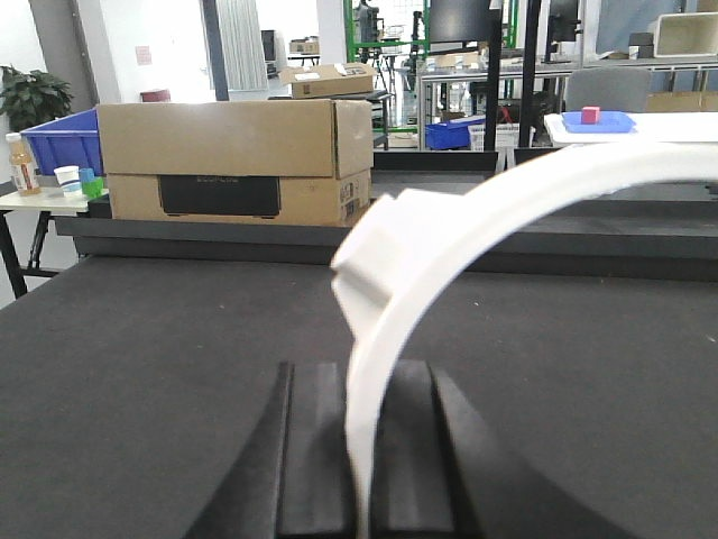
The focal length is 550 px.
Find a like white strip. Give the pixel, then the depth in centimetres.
(471, 213), 8.5 cm
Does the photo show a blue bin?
yes
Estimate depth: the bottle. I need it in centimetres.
About 170.0 cm.
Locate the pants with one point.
I don't see the pants anywhere in the frame.
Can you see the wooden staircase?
no
